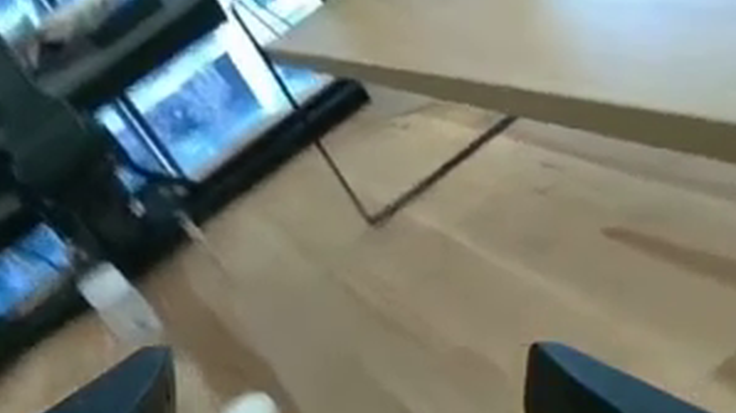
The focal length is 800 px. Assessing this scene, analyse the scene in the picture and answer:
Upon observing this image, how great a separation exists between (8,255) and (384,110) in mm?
602

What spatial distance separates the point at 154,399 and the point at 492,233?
1.321ft

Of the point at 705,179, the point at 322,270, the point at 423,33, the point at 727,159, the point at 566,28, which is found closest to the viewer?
the point at 727,159

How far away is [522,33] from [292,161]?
19.87 inches

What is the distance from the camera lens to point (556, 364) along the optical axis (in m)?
0.098

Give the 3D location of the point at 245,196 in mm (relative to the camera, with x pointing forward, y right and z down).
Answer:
(759, -119, -9)

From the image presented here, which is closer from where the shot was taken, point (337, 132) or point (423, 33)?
point (423, 33)

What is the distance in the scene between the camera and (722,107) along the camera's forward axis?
179mm

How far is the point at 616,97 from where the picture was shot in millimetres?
208

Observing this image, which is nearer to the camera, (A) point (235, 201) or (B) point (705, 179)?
(B) point (705, 179)

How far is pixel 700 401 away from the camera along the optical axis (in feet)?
1.014

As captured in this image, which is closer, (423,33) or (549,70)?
(549,70)

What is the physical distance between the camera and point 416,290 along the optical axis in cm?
47.0

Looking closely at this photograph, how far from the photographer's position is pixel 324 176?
2.269ft

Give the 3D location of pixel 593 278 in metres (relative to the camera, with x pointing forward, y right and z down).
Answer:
(0.398, 0.108, 0.035)

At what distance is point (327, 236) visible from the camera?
0.591 metres

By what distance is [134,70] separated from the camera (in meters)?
1.075

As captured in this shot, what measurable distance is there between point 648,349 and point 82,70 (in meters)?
0.907

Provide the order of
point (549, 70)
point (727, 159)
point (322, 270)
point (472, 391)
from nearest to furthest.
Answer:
1. point (727, 159)
2. point (549, 70)
3. point (472, 391)
4. point (322, 270)

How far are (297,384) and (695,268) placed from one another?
0.216m

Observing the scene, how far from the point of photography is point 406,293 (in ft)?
1.554

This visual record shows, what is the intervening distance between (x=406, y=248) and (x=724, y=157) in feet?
1.116

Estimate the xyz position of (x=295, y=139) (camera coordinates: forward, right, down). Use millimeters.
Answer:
(783, -74, -65)
